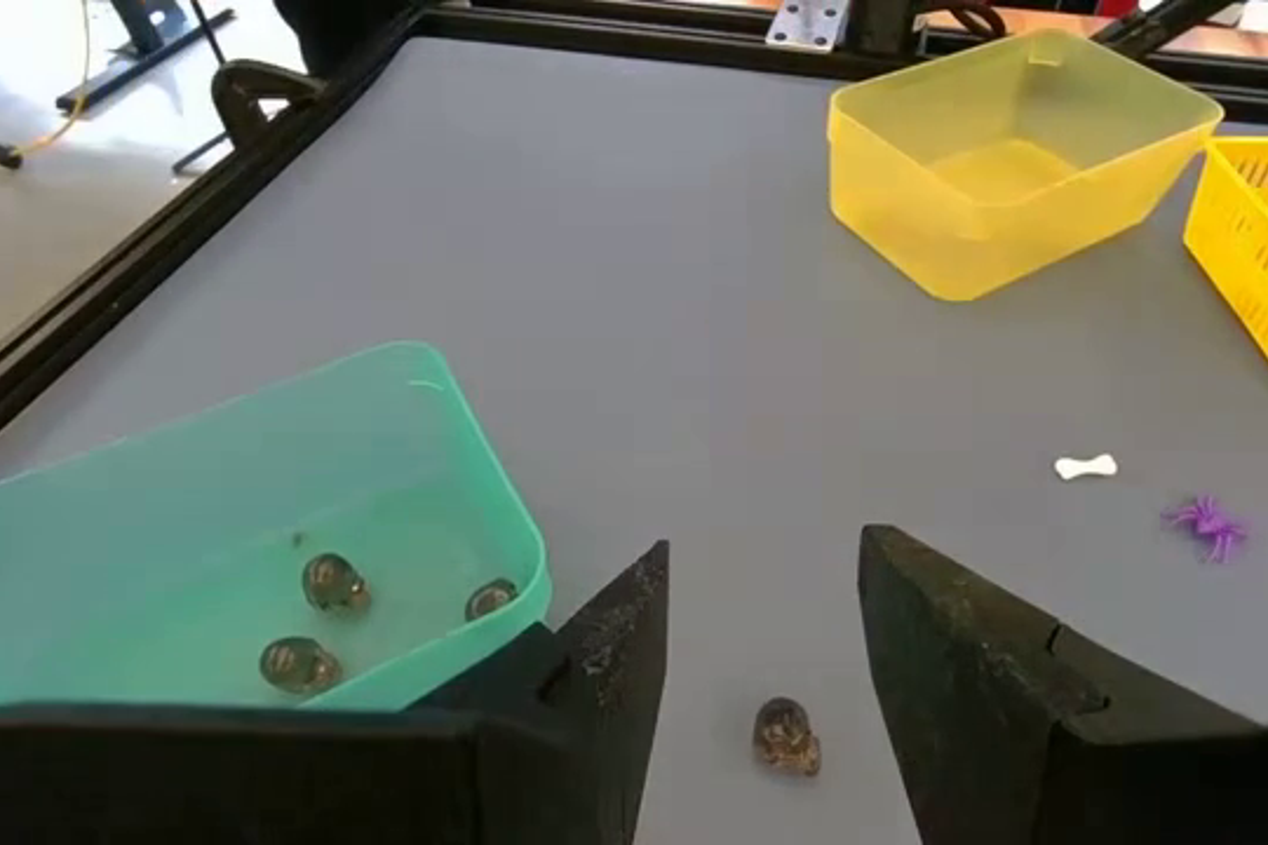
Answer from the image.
Can I get the width of the dark skull at (787, 738)?
About 2.1 centimeters
Which is at a greater distance from the camera, the white bone at (1078, 468) or the dark skull at (787, 738)?
The white bone
Say the depth of the teal bin at (205, 552).
About 29.8 centimeters
How distant is the teal bin at (205, 552) from the dark skull at (787, 738)?
About 23.4 centimeters
